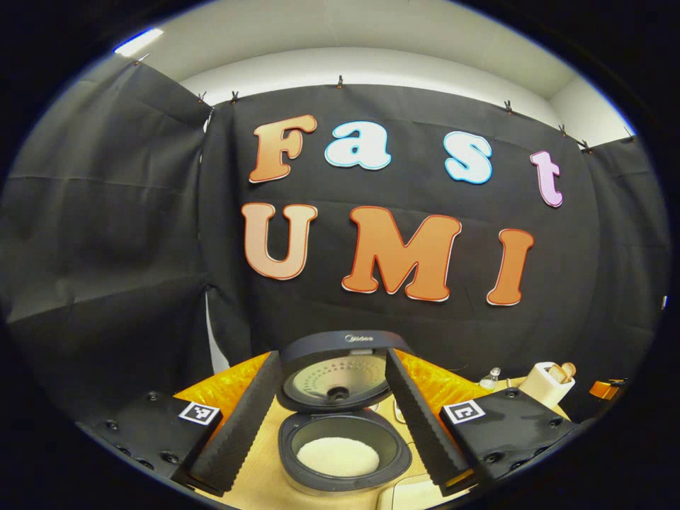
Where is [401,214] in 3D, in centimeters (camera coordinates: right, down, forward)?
(20.2, -15.2, 71.5)

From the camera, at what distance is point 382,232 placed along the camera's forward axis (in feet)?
2.383

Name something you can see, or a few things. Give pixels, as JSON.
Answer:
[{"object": "rice cooker", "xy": [343, 452]}]

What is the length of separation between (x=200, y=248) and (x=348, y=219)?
0.687 meters

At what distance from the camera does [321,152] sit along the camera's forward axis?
759 millimetres

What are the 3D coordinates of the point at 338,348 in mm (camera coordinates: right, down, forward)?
(-1, 135, 265)

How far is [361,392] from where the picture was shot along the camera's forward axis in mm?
364

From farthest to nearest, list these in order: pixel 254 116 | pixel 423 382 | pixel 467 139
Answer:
pixel 254 116 > pixel 467 139 > pixel 423 382

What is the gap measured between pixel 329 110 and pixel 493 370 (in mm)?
1177

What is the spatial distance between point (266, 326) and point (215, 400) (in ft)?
3.064

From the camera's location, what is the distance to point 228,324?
975 millimetres

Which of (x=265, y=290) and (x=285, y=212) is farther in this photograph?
(x=265, y=290)

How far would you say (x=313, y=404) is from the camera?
0.340 metres

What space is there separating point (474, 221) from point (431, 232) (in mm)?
171

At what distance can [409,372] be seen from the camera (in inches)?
4.53

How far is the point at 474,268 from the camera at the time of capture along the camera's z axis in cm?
67.3

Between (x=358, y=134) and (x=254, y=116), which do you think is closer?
(x=358, y=134)

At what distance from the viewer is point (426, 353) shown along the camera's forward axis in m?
0.720
